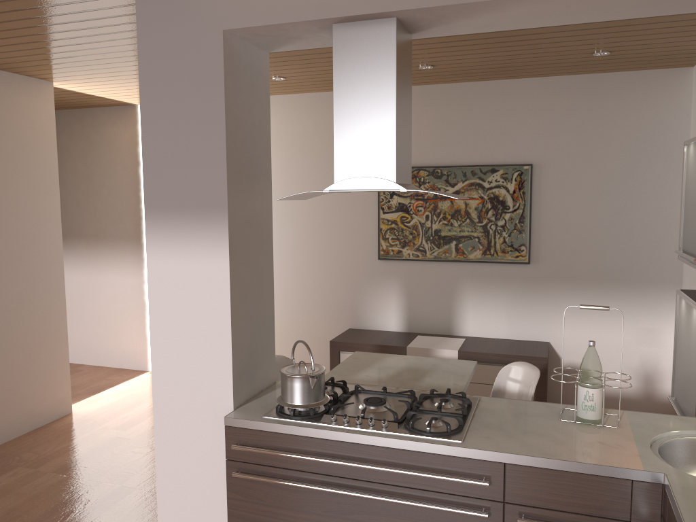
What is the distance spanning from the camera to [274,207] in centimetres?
558

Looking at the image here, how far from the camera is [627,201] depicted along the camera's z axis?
4.60m

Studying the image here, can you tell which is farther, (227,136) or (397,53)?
(227,136)

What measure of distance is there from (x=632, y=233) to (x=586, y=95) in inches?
43.8

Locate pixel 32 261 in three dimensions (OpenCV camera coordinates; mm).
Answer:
(-2422, 3, 4623)

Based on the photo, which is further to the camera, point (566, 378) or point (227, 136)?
point (566, 378)

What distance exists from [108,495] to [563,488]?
2.78 metres

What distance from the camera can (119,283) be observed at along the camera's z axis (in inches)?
246

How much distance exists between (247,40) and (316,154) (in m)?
2.90

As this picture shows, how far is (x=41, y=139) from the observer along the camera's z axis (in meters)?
4.68

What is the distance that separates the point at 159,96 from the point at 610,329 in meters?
3.83

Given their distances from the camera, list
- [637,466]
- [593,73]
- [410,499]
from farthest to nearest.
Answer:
1. [593,73]
2. [410,499]
3. [637,466]

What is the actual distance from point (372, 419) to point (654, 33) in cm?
279

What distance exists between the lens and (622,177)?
460 cm

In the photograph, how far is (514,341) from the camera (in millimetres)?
4880

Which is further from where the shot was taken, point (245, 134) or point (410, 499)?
point (245, 134)

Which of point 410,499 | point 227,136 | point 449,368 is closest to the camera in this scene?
point 410,499

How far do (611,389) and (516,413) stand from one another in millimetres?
2756

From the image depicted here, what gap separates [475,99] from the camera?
489 centimetres

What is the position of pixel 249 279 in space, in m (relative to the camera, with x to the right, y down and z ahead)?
(-0.43, 0.08, 2.60)

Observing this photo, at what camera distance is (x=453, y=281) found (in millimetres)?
5103

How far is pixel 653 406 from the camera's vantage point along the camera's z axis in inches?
185

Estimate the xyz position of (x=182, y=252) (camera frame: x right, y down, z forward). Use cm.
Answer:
(-69, -4, 250)
